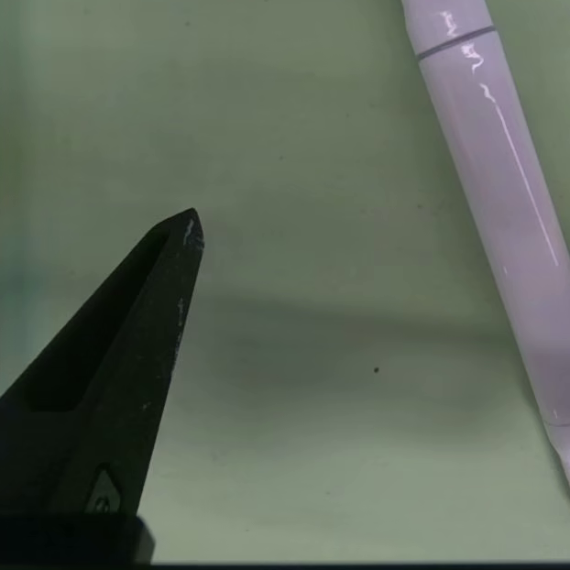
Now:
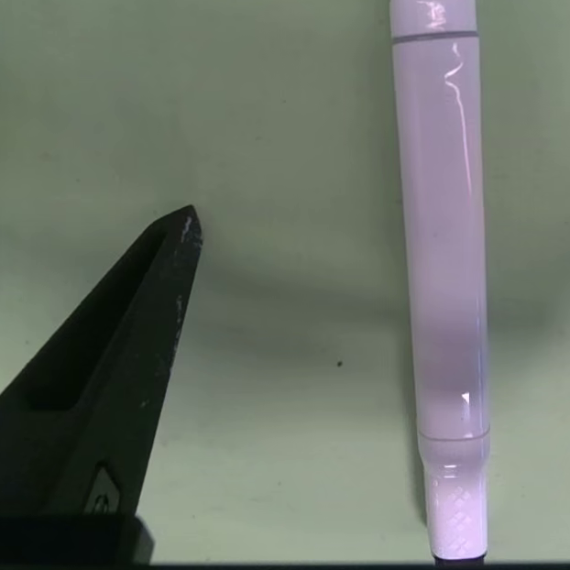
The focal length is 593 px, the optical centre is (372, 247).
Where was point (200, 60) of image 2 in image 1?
[213, 107]
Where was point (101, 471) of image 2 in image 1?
on the gripper
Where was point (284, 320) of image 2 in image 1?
[301, 329]
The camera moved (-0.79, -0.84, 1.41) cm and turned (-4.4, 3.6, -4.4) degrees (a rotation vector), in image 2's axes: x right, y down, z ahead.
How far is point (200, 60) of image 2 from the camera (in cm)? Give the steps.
In image 1: (213, 107)
Lens distortion: small
With the camera's turn undone = (213, 107) rotated by (4.4, -3.6, 4.4) degrees = (182, 41)
Shift in y = 41 − 60 = -19 px
Pixels from centre = 41 − 247 = -206 px
Depth = (focal length × move down − pixels from centre × move ahead) / shift = (593 × (-0.84) − (-206) × 1.41) / (-19) = (-498.12 − (-290.46)) / (-19) = -207.66 / (-19) = 10.9 cm
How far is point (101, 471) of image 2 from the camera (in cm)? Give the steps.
In image 1: it moves with the camera, so can't triangulate
Depth ≈ 7.5 cm
